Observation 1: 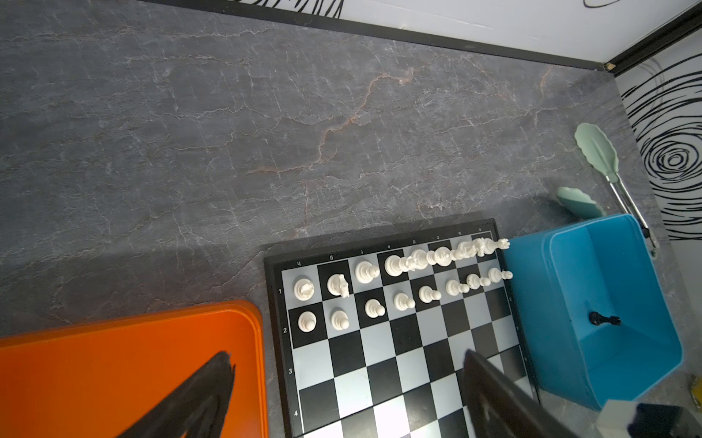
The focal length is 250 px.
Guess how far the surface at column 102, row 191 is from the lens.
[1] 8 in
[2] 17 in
[1]

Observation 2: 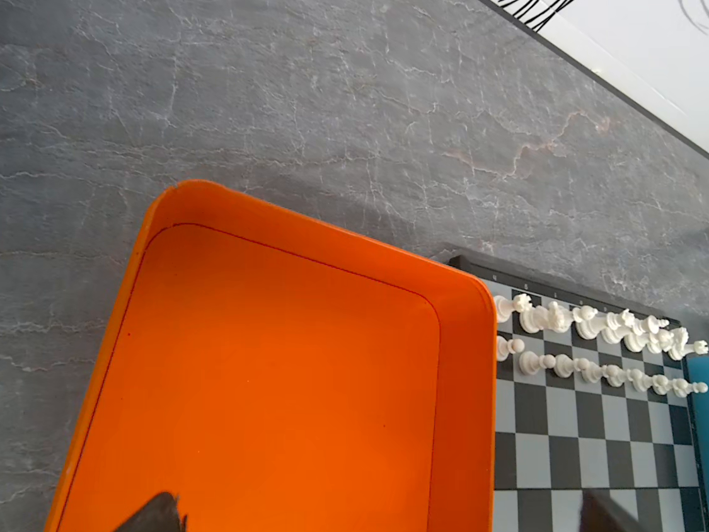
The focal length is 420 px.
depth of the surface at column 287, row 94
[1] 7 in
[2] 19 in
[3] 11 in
[3]

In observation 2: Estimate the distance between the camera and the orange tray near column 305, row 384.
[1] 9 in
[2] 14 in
[1]

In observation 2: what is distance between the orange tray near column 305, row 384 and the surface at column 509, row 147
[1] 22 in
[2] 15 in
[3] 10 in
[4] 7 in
[3]

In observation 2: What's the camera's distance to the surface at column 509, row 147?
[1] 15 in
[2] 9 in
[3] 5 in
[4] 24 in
[1]

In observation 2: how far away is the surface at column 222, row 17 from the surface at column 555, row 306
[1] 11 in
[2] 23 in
[1]

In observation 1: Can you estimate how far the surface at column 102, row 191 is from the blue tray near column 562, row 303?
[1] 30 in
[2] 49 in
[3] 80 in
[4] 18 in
[4]

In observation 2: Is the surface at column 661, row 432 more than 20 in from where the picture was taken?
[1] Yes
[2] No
[2]

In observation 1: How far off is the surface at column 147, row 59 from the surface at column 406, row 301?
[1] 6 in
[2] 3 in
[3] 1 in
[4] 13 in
[4]

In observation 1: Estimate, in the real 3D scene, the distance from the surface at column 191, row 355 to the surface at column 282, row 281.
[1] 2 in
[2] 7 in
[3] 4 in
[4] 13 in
[3]

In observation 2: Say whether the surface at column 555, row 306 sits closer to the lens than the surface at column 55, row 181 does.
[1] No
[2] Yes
[1]

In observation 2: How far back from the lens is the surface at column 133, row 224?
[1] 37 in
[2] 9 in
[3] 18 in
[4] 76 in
[2]

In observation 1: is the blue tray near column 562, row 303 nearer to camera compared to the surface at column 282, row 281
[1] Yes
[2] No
[2]

